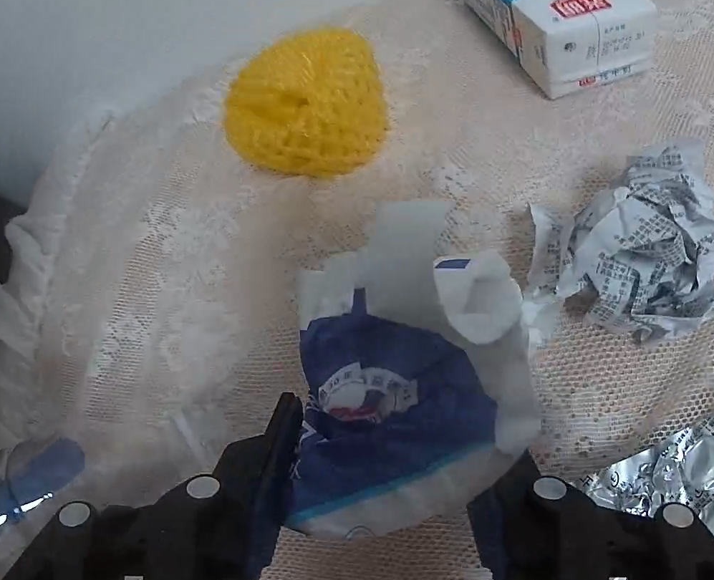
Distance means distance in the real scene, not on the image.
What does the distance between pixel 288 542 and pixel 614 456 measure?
0.121 m

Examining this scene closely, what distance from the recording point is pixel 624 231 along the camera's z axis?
10.0 cm

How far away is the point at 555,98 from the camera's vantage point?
17.5 cm

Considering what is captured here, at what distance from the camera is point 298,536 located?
147 mm

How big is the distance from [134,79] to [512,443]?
371 millimetres

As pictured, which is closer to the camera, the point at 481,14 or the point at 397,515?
the point at 397,515

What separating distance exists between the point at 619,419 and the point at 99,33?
394 millimetres

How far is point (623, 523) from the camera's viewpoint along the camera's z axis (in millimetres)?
65

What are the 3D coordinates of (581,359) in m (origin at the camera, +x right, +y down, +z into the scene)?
(0.076, 0.023, 0.135)

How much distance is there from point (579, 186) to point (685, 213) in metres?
0.060

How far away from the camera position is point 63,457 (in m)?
0.153

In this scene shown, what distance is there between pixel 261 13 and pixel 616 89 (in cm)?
23.6

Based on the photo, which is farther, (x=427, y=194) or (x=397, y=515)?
(x=427, y=194)

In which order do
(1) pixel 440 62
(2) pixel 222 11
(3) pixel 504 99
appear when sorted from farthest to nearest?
1. (2) pixel 222 11
2. (1) pixel 440 62
3. (3) pixel 504 99

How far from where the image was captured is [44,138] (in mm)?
342

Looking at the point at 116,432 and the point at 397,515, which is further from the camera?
the point at 116,432

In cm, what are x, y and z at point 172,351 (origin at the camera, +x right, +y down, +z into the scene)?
(-9.1, 3.0, 20.3)

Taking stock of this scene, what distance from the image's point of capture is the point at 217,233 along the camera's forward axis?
0.220 metres

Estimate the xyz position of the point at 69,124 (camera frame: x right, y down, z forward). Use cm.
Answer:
(-27.4, -15.6, 33.4)

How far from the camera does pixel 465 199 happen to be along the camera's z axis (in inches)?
6.87

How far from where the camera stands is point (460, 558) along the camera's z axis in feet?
0.407

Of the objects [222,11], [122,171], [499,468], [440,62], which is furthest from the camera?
[122,171]

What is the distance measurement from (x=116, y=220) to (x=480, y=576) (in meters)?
0.286
